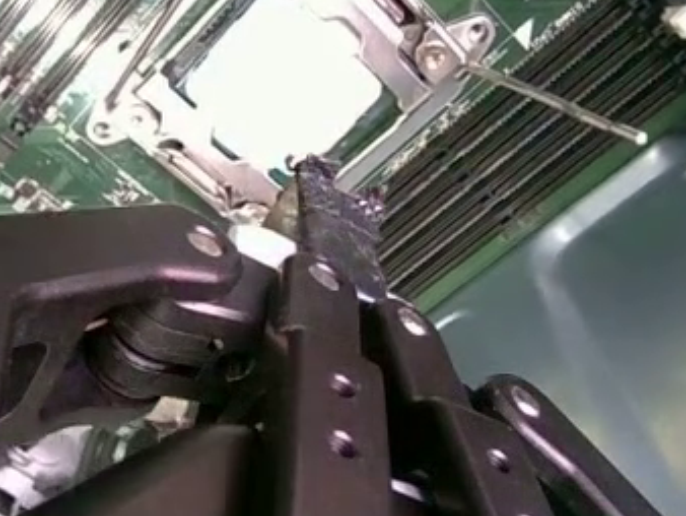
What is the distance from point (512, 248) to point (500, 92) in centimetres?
5.3

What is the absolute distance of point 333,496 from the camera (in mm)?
74

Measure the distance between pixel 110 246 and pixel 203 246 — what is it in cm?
1.5

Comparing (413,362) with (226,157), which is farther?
(226,157)

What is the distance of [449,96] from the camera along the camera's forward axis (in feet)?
0.76

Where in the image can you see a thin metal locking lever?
[561,104]

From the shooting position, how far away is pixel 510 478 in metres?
0.09

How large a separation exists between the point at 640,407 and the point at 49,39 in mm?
178

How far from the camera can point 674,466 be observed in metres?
0.18

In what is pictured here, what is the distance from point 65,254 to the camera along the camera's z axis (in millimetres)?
92

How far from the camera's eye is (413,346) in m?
0.12

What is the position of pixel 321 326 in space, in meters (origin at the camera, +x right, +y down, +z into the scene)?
(-0.003, 0.009, 0.103)

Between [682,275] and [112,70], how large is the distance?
6.34 inches

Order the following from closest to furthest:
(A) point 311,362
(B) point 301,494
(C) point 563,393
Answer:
(B) point 301,494
(A) point 311,362
(C) point 563,393

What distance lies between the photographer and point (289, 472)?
7.4 centimetres

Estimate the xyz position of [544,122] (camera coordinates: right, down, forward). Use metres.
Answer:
(0.057, -0.038, 0.239)

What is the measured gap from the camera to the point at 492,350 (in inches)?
9.58

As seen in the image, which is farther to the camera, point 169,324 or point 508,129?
point 508,129
